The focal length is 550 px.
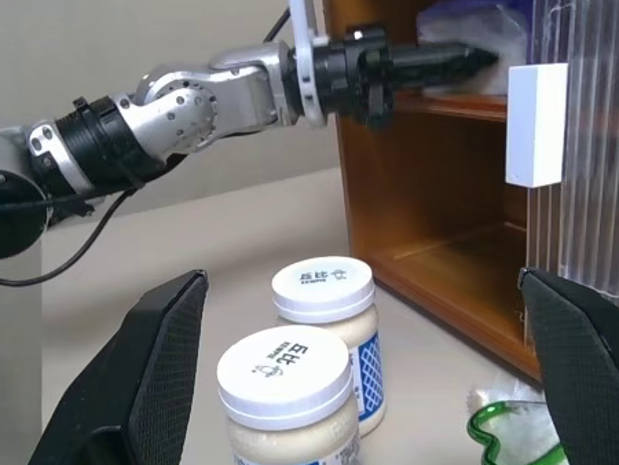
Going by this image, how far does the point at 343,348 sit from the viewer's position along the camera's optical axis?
222 mm

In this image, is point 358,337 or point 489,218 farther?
point 489,218

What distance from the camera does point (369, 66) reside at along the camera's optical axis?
0.34 metres

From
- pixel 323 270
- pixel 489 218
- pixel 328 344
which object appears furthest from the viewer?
pixel 489 218

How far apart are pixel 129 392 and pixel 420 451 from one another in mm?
244

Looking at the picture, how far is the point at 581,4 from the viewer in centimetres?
22.4

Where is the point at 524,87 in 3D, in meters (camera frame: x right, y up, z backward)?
(0.095, 0.064, -0.239)

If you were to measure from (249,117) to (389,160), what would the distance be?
0.13 metres

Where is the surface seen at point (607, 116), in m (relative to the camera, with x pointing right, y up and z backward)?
(0.125, 0.049, -0.225)

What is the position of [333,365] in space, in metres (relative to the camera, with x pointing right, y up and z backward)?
(0.010, -0.053, -0.212)

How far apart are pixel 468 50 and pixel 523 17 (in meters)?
0.04

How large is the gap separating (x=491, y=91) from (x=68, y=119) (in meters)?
0.27

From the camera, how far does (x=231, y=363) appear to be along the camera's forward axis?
21.9 centimetres

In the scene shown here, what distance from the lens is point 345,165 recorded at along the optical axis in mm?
430

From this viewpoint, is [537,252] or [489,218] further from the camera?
[489,218]

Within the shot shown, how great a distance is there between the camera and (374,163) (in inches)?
17.18

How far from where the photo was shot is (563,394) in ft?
0.29

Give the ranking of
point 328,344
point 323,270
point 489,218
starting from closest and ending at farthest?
1. point 328,344
2. point 323,270
3. point 489,218

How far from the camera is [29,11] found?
89.3 cm

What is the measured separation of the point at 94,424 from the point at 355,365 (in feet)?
0.73

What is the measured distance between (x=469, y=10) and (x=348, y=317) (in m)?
0.20

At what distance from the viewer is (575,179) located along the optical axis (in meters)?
0.25
